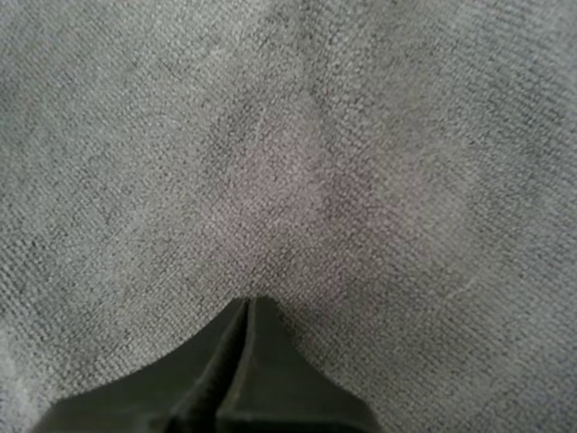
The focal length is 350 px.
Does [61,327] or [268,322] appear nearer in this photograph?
[268,322]

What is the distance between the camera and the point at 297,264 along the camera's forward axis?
0.370 feet

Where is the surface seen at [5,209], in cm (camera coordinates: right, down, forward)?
(-10.8, -0.4, 13.2)

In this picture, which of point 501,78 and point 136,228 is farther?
point 136,228

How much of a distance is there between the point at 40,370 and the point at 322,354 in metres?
0.109

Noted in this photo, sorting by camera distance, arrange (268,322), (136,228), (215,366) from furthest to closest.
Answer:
(136,228) → (268,322) → (215,366)

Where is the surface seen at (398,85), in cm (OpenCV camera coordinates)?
(3.2, -4.0, 10.4)

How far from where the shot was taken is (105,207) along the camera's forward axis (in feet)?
0.407

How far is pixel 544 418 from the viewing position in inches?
3.98

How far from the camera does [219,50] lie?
4.44 inches

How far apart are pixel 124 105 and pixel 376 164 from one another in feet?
0.287

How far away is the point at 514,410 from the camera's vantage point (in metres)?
0.103

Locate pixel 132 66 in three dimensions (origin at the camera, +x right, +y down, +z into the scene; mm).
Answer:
(-54, -52, 119)

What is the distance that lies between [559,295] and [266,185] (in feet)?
0.300

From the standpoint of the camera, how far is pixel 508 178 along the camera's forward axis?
0.100m

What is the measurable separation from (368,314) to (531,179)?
6.1 centimetres

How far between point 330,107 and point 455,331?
7.7 cm

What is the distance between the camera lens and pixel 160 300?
0.122 meters

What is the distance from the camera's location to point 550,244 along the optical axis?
99 mm

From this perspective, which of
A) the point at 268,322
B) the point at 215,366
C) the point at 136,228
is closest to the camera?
the point at 215,366

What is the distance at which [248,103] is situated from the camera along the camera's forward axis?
0.112 m

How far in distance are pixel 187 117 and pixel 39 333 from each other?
100 millimetres
